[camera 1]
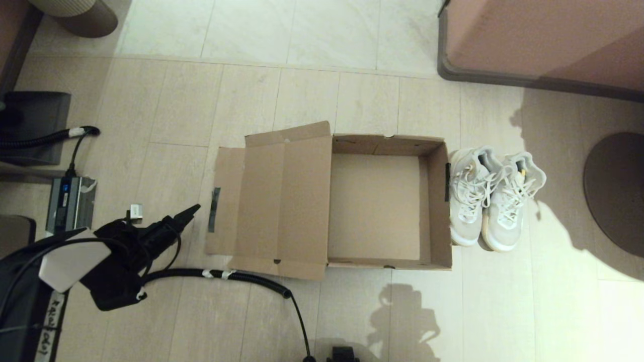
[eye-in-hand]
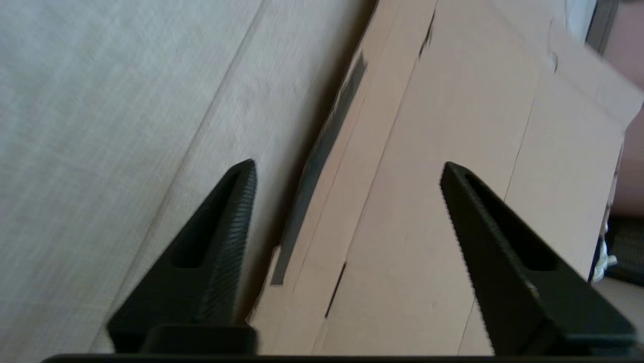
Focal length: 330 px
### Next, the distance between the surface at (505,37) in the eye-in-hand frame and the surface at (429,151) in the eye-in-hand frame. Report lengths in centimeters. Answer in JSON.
{"estimate_cm": 12.1}

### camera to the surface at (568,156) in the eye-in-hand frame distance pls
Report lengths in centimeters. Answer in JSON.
{"estimate_cm": 29.0}

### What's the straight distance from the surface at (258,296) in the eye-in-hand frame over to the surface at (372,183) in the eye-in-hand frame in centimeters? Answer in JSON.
{"estimate_cm": 10.1}

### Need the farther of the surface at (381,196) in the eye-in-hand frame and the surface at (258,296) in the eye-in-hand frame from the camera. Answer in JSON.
{"estimate": "surface at (381,196) in the eye-in-hand frame"}

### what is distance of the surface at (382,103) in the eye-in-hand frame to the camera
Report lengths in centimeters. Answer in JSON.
{"estimate_cm": 21.7}

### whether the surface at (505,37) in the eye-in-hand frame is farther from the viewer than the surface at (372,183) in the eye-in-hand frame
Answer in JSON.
{"estimate": true}

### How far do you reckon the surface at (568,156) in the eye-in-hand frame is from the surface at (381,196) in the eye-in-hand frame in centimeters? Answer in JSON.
{"estimate_cm": 19.8}

